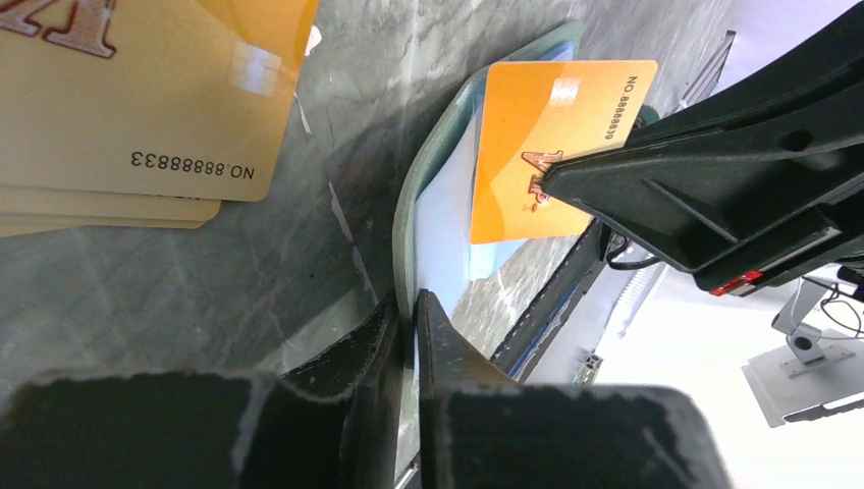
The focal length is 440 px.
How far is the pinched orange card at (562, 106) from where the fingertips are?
8.2 centimetres
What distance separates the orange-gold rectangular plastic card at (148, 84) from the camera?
7.4 centimetres
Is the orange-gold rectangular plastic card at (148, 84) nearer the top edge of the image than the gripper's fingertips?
Yes
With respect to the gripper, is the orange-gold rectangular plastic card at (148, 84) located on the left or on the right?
Left
